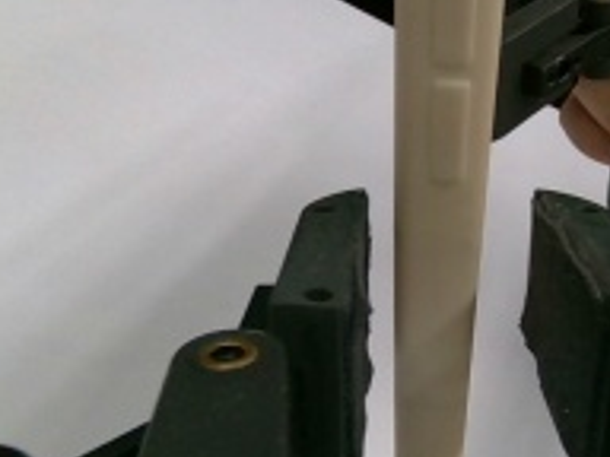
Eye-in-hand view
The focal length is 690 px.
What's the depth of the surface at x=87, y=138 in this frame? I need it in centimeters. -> It's 34.3 centimeters away.
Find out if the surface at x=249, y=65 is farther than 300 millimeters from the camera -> Yep.
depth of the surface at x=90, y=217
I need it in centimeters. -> Maybe 30.5 centimeters.
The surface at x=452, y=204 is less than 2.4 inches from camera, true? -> Nope.
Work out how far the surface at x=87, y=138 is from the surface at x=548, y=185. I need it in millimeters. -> Close to 277 millimeters.
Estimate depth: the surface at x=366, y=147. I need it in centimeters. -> 40.7 centimeters or so.
